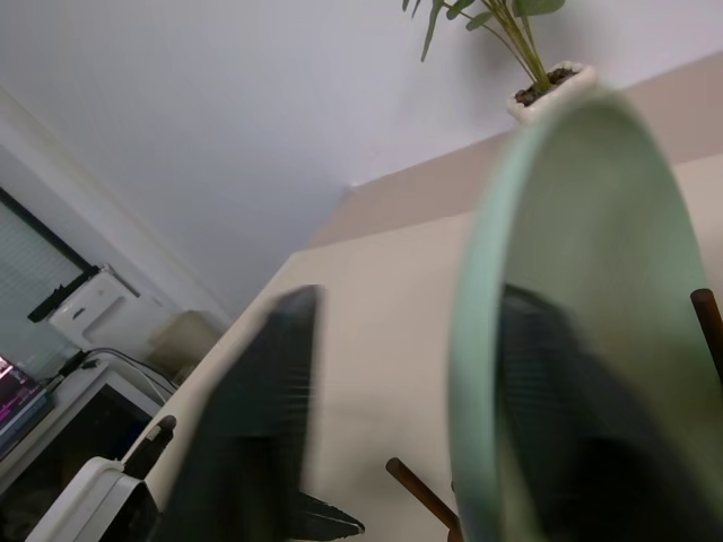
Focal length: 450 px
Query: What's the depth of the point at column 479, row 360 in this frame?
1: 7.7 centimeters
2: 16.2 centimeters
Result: 1
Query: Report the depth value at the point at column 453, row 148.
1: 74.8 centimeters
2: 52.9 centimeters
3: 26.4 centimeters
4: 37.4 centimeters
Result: 1
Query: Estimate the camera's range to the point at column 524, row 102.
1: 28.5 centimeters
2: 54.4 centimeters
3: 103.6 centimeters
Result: 2
